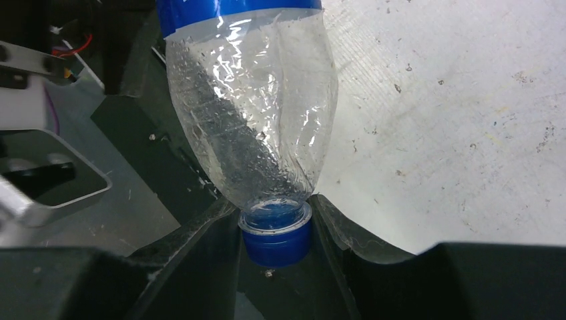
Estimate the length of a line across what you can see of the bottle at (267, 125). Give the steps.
Physical size ≈ 5.3 cm
Opposite edges: (187, 138), (333, 116)
Apparent size = sqrt((333 - 187)^2 + (138 - 116)^2) = 148 px
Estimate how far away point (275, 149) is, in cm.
9.4
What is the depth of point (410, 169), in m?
0.33
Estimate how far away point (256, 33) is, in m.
0.09
